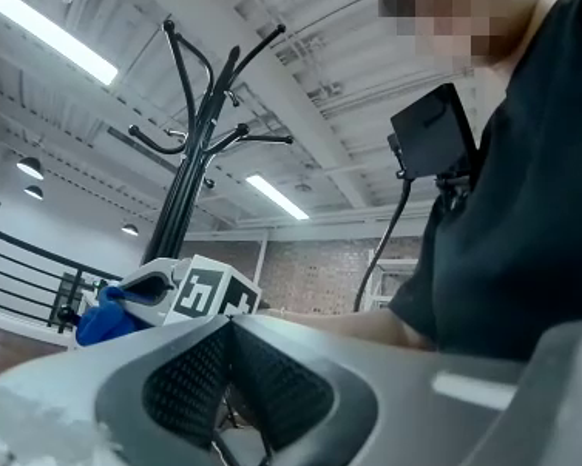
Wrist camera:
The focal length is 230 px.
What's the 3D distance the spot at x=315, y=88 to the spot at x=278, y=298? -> The segment joining the spot at x=315, y=88 and the spot at x=278, y=298 has a length of 3.26 m.
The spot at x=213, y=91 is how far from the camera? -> The spot at x=213, y=91 is at a depth of 0.43 m.
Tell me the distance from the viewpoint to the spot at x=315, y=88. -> Relative to the camera, the spot at x=315, y=88 sits at a depth of 1.92 m.
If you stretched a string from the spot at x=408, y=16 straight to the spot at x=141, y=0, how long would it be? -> Straight-line distance, the spot at x=408, y=16 to the spot at x=141, y=0: 2.03 m.
